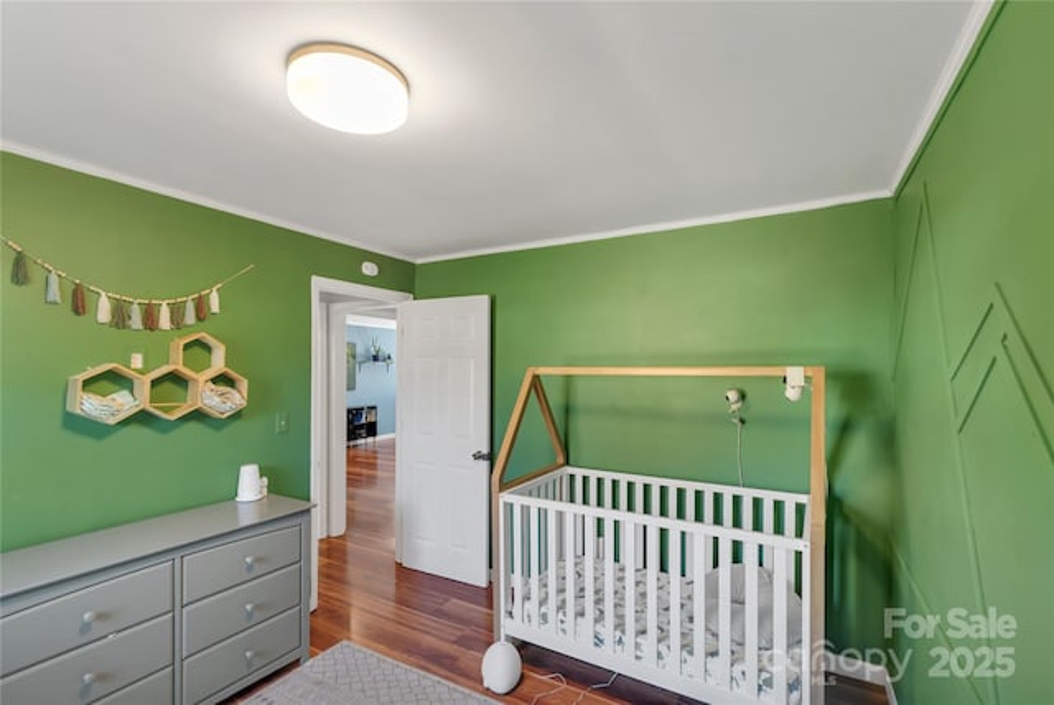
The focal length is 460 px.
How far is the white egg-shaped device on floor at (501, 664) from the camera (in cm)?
210.9
